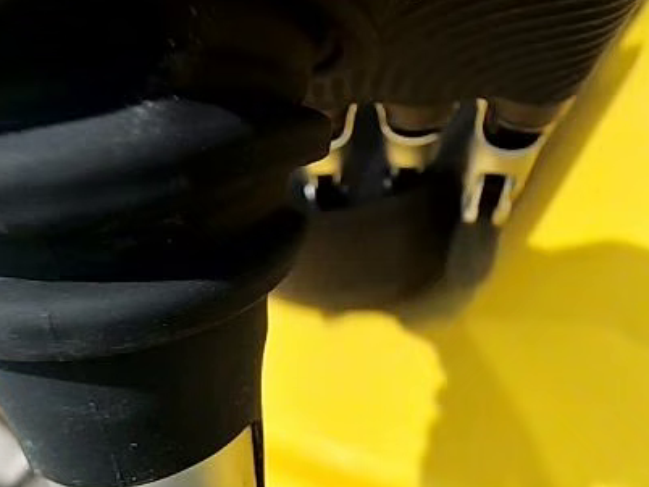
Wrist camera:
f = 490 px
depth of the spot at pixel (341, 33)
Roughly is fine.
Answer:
3 in.
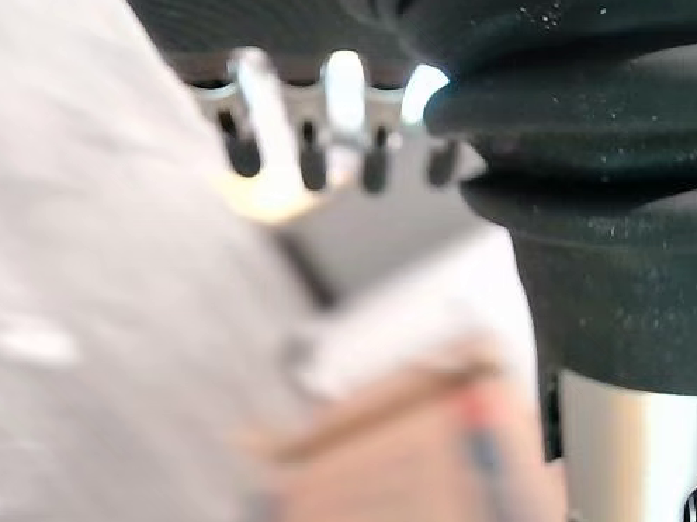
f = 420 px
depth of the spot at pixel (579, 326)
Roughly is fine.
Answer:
3 in.
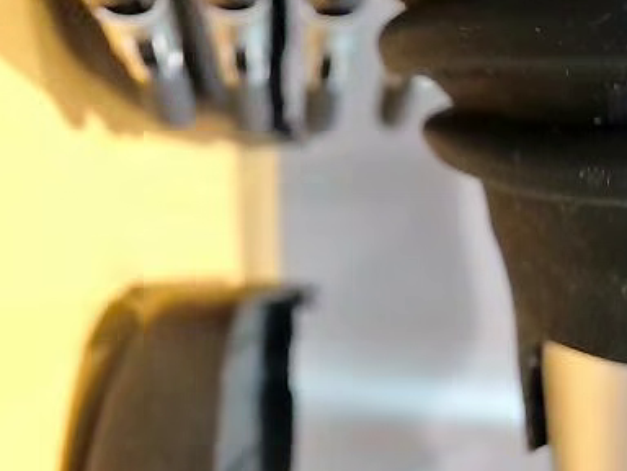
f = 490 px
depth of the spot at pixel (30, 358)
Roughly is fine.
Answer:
5 in.
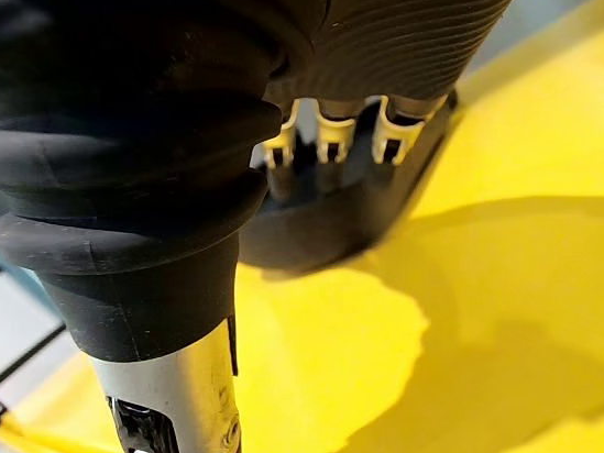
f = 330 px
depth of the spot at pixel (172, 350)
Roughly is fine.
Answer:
3 in.
